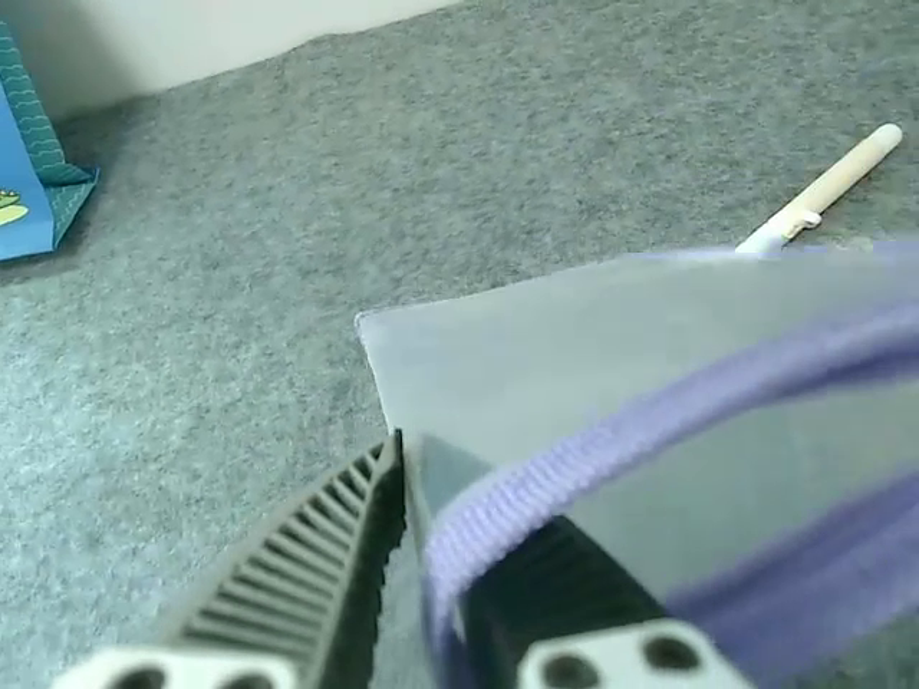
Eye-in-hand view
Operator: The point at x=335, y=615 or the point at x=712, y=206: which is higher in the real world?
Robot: The point at x=335, y=615 is higher.
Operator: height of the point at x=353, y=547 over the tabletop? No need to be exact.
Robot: Its height is 6 in.
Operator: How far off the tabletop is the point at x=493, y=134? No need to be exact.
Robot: It's 0 in up.
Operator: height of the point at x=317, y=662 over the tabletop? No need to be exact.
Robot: It's 6 in up.
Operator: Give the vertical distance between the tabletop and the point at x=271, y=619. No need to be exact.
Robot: It's 6 in up.
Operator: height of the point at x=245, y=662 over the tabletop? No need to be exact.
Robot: Its height is 7 in.
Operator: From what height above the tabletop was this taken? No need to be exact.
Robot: It's 9 in up.
